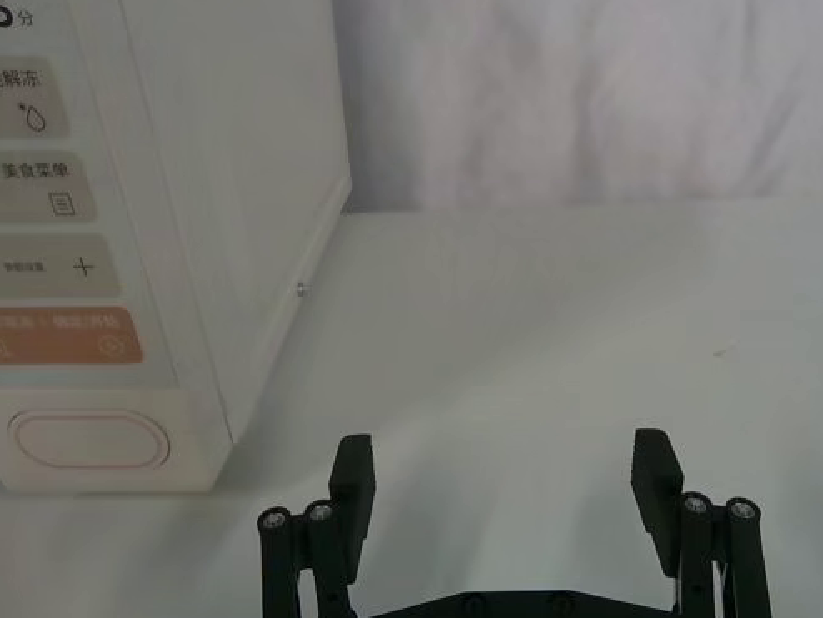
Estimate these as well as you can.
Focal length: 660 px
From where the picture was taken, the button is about 242 millimeters away.
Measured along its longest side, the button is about 56 millimeters.
